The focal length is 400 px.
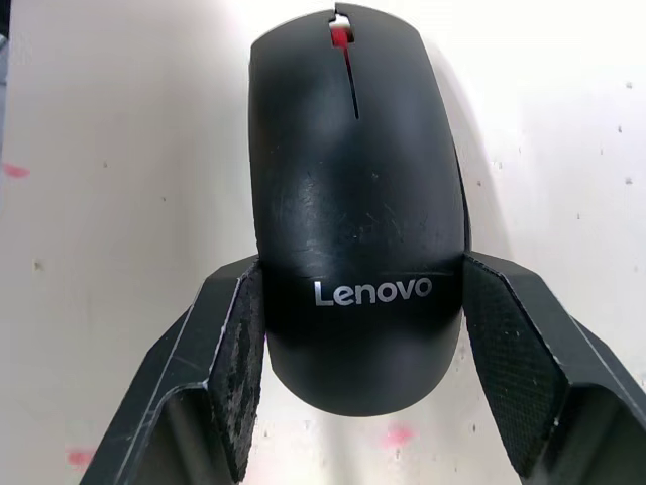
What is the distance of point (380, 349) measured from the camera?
3.36 inches

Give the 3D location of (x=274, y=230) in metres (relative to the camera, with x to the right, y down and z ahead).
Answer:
(-0.011, -0.002, 0.093)

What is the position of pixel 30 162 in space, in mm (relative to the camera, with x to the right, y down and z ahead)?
(-101, -27, 136)

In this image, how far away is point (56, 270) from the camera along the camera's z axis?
0.424ft

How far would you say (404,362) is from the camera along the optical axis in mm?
87

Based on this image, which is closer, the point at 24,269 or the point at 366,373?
the point at 366,373

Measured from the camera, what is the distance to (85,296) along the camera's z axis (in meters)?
0.127

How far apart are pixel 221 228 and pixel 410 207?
0.067 metres

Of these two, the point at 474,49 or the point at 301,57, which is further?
the point at 474,49

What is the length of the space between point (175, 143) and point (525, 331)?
120 millimetres

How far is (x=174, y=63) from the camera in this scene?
0.141 m

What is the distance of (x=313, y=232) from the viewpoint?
0.288ft

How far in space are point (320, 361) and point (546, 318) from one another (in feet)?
0.152

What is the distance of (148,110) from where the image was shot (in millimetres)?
138

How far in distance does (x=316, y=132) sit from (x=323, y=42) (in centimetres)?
2.7

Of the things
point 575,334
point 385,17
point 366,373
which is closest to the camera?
point 575,334

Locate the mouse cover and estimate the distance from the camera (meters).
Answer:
(352,193), 0.089 meters

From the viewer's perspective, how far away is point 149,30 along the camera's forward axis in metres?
0.143
